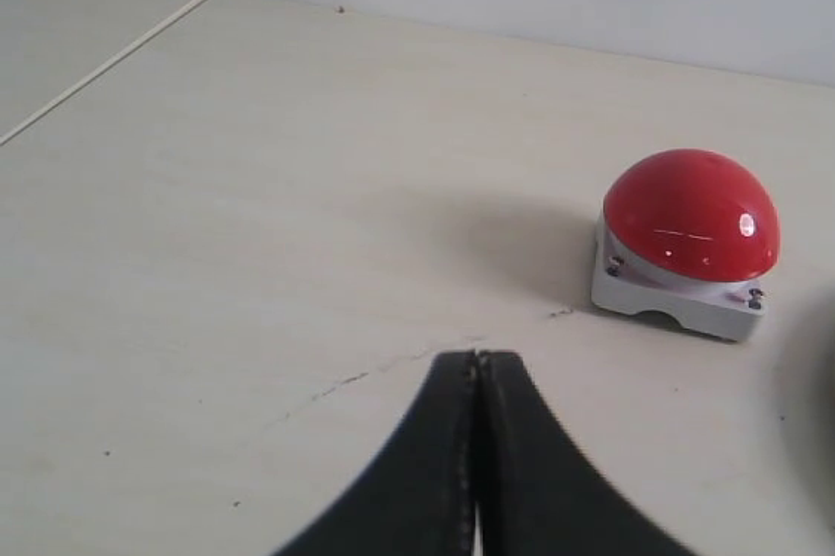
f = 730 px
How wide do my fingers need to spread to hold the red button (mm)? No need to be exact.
84

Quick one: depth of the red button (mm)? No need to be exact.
352

